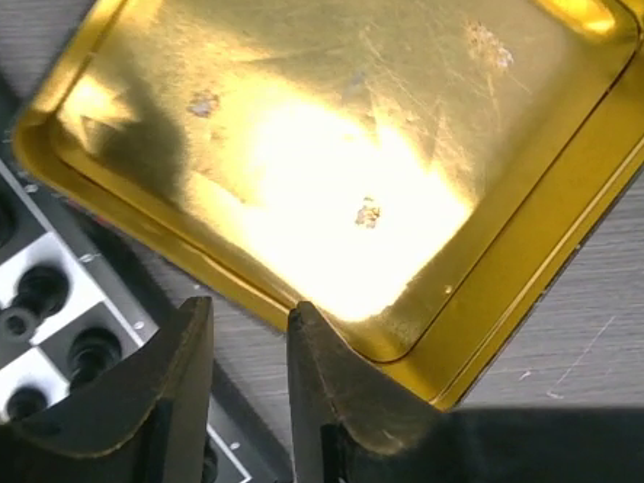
1. From this vantage point, how far off is the point at (279, 467) in centimeters? Round it. Digits only.
26
2. I'm wondering how far the point at (96, 236) is from the point at (323, 50). (in centimeters) Round it. Digits only.
11
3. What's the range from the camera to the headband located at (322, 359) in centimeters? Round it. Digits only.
not visible
4. Which is the more faraway one, the gold tray located at (348, 96) or the point at (141, 365)?
gold tray located at (348, 96)
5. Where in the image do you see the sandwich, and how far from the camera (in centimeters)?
no sandwich in view
